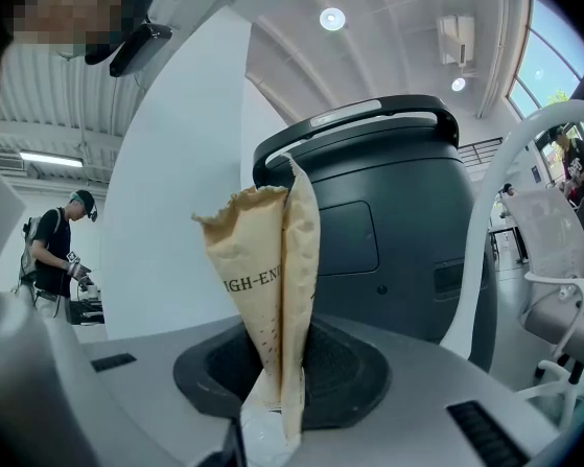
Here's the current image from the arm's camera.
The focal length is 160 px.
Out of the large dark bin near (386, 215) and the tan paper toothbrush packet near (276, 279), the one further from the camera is the large dark bin.
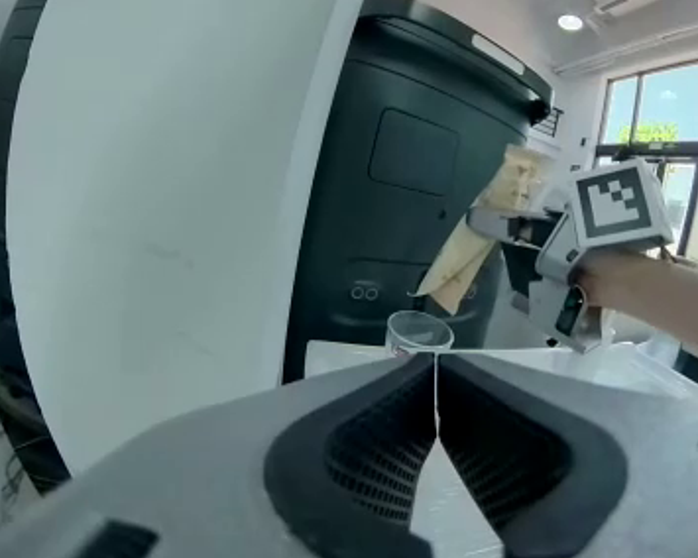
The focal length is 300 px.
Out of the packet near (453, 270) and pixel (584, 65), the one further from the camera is pixel (584, 65).
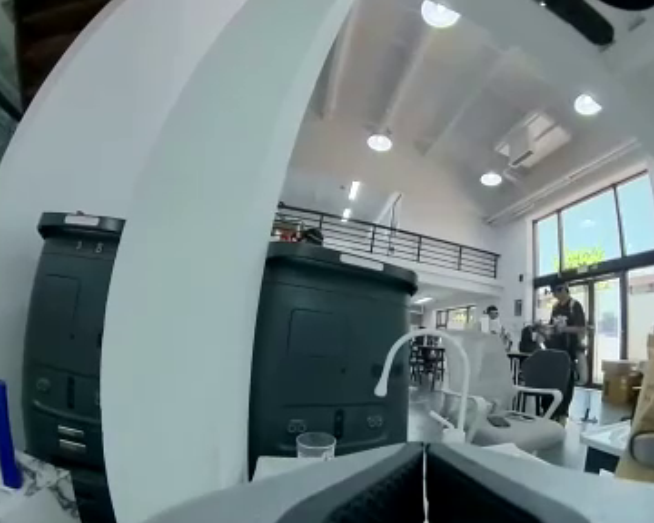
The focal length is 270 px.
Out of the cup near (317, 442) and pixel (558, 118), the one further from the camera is pixel (558, 118).
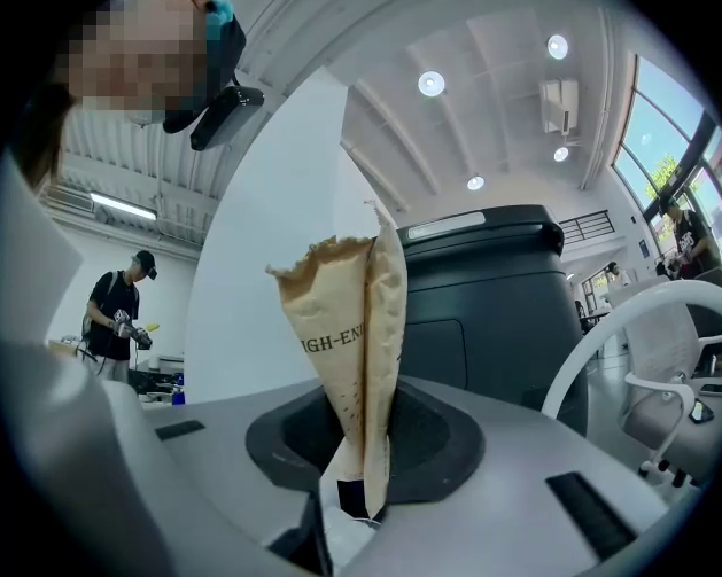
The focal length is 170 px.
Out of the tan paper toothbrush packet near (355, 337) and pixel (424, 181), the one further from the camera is pixel (424, 181).
